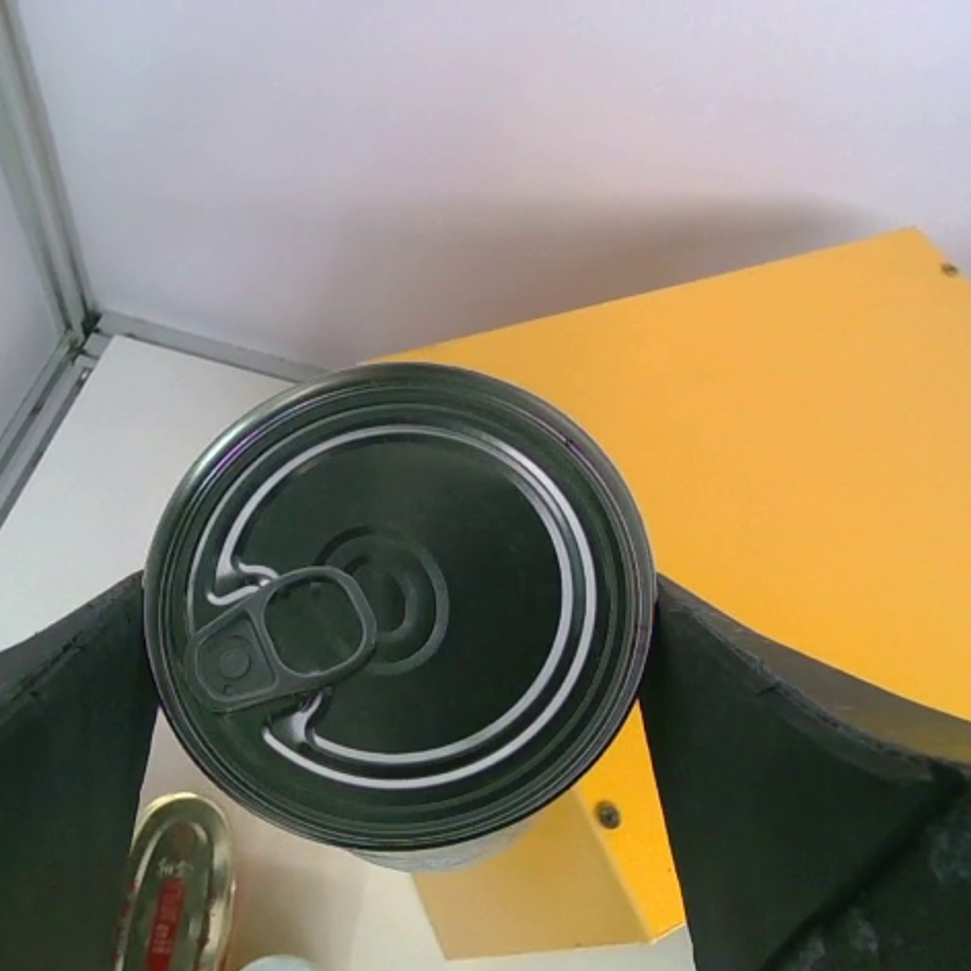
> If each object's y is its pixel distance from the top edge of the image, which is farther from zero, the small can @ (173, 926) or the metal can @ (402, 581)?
the small can
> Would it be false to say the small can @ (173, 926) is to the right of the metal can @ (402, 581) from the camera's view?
yes
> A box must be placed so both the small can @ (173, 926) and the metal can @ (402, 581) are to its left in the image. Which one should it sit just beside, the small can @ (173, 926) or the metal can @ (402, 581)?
the metal can
